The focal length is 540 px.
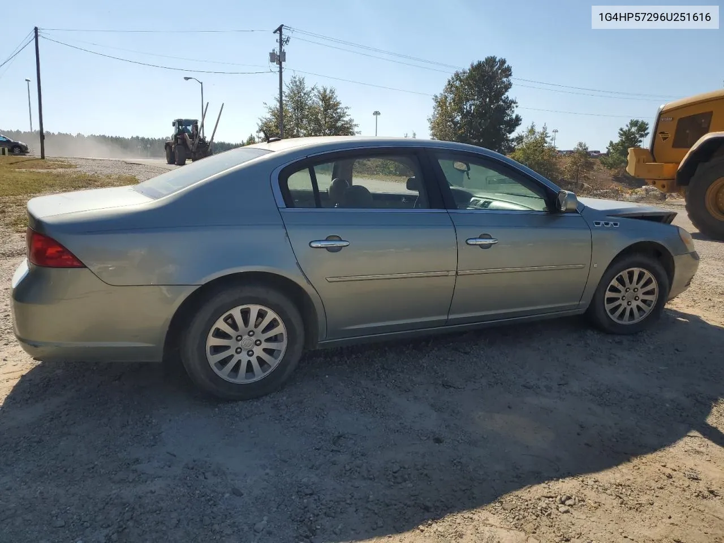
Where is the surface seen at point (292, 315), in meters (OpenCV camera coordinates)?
(-0.42, 0.27, 3.24)

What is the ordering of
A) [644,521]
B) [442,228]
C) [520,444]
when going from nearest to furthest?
[644,521] → [520,444] → [442,228]

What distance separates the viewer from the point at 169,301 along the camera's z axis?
294 cm

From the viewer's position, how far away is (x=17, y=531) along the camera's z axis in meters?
2.11

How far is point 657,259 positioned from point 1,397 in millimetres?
4870

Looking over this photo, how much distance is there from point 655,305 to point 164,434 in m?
3.90

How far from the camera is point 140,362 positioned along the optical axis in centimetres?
350

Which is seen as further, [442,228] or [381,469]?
[442,228]

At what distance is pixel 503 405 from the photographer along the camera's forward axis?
10.7ft

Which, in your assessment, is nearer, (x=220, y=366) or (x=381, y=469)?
(x=381, y=469)

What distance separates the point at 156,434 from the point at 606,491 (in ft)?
7.41

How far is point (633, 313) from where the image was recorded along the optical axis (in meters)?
4.41

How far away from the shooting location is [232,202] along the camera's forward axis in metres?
3.12

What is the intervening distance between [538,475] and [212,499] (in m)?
1.52

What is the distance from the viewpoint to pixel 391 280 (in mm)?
3428

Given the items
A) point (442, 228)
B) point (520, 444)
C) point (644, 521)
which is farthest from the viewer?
point (442, 228)

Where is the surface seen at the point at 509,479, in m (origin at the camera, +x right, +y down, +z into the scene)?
(0.70, 0.99, 2.55)

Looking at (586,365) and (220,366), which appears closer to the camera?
(220,366)

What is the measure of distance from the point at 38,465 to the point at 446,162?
3.02 m

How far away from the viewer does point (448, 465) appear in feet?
8.66

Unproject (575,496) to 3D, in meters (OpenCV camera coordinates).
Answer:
(0.97, 1.02, 2.43)

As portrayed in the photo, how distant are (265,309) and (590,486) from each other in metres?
1.93

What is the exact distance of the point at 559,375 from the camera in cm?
369
